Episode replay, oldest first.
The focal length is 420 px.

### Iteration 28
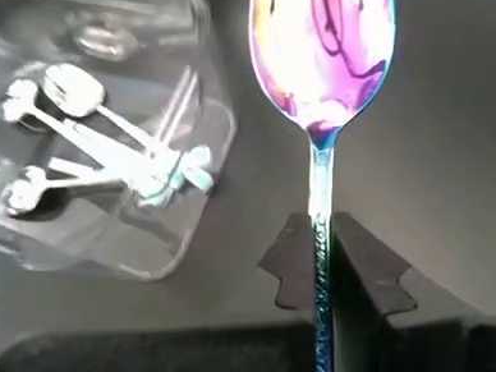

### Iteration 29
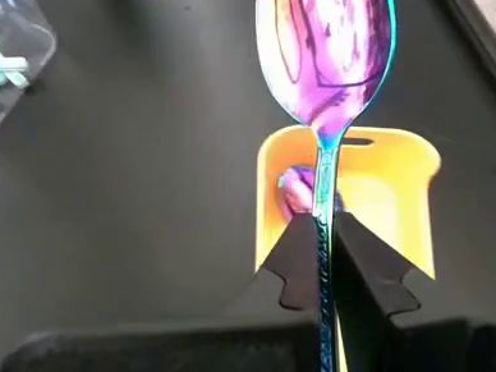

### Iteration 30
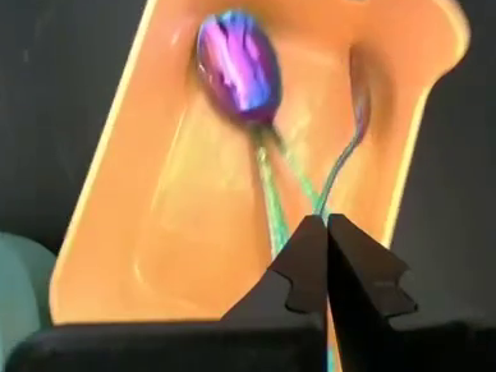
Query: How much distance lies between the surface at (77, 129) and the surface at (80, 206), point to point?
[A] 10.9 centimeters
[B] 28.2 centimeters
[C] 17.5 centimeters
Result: A
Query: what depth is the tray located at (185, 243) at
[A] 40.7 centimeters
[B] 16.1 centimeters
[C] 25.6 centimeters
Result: C
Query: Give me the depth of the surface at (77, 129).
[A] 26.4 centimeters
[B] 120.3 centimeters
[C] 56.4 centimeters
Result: A
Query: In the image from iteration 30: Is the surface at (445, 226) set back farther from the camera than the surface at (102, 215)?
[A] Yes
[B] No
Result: A
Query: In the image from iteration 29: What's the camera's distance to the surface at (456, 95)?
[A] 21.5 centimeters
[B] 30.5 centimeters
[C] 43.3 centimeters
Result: C
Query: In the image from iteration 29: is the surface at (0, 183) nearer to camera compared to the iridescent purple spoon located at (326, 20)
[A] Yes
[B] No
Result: B
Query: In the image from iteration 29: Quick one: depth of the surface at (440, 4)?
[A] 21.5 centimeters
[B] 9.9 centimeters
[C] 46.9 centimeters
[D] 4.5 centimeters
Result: C
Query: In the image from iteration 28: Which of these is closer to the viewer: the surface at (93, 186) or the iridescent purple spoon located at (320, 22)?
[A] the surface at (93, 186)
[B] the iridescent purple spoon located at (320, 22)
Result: B
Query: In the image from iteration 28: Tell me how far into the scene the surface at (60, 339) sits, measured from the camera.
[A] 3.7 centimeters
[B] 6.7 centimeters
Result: A
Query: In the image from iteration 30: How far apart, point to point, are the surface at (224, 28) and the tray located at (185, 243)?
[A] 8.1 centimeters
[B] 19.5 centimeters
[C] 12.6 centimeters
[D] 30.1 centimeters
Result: C
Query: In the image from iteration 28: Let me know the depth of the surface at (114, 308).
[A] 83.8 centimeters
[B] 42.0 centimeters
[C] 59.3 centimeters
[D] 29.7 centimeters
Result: D
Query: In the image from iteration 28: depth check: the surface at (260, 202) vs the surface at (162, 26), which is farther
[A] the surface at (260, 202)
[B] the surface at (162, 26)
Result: B
